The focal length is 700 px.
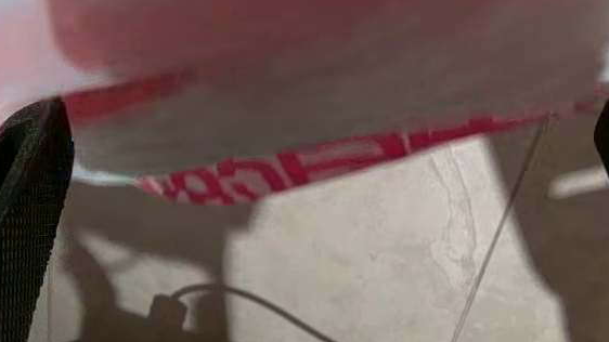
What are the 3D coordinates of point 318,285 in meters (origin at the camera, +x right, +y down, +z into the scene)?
(0.008, 0.080, 0.500)

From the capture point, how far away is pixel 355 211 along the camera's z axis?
18.31 inches

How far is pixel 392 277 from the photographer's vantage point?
1.585ft

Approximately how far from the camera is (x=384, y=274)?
0.483m

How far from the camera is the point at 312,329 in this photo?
1.705 feet

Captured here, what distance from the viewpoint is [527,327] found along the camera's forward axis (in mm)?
479

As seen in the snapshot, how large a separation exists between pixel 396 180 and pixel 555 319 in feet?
0.469

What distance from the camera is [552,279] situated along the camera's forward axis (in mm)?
457

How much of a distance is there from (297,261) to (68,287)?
0.629 feet

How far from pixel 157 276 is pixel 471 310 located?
0.228m

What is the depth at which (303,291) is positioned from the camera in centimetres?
50.5

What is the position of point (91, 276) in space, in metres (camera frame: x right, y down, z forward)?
(-0.165, 0.081, 0.542)

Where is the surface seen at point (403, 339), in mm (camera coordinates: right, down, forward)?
(69, 119, 506)

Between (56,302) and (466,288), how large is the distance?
0.320 m

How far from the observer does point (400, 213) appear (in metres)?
0.458

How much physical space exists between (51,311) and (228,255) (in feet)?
0.569

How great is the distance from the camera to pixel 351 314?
507 mm
